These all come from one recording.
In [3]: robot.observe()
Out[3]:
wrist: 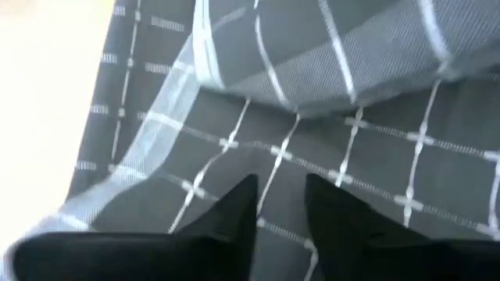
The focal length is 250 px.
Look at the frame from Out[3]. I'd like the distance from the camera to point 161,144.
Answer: Its depth is about 13.4 cm.
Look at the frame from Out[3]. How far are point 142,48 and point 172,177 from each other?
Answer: The distance is about 7.8 cm.
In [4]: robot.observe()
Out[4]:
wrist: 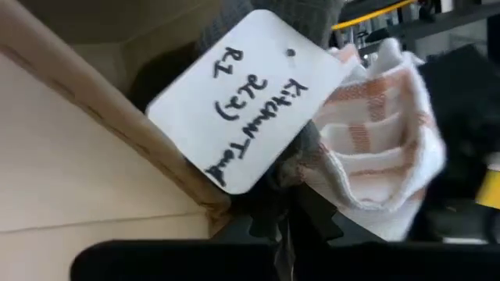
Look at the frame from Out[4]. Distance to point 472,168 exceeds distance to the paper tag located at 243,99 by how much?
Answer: Point 472,168 is farther by 4.5 cm.
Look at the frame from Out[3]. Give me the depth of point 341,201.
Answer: Looks like 7.7 cm.
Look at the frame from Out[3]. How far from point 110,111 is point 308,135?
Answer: About 10.6 cm, straight-line.
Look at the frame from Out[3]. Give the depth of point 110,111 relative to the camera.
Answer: The depth is 13.7 cm.
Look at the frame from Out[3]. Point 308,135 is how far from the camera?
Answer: Roughly 12.5 cm from the viewpoint.
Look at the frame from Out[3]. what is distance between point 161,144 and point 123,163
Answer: Roughly 2.2 cm.
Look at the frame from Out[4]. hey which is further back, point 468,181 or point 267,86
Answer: It's point 468,181.
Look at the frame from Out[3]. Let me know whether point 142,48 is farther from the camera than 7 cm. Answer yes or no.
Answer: yes
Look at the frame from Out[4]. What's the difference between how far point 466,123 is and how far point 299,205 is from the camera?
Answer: Looks like 6.6 cm.
